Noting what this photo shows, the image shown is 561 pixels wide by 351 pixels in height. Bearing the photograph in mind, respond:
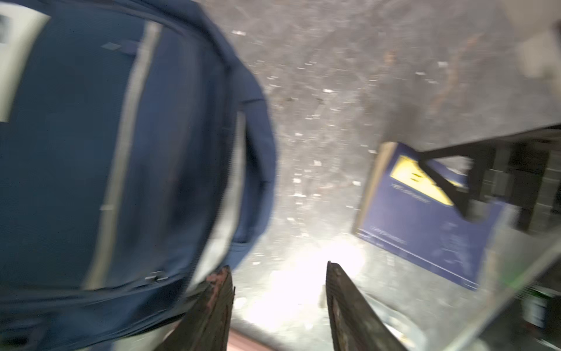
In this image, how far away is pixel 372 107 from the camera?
0.296m

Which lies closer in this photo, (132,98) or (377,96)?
(132,98)

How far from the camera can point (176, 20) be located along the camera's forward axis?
21.5cm

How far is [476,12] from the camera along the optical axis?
352 millimetres

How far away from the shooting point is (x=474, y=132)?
315 millimetres

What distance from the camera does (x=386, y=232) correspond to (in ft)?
0.882

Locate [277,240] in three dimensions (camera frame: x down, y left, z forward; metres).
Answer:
(0.088, 0.003, 0.252)

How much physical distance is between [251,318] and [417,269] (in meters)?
0.232

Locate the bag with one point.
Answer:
(91, 151)

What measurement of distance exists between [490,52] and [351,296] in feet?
1.632

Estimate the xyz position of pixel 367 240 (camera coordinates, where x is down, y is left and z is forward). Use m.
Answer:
(0.094, -0.119, 0.267)

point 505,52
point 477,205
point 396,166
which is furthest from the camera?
point 505,52

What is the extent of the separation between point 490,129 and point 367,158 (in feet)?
0.745

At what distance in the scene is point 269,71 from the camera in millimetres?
281

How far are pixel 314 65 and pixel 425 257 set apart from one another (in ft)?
0.983

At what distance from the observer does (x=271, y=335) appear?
0.236 m

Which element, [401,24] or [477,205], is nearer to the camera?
[477,205]

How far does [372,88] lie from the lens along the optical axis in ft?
0.984
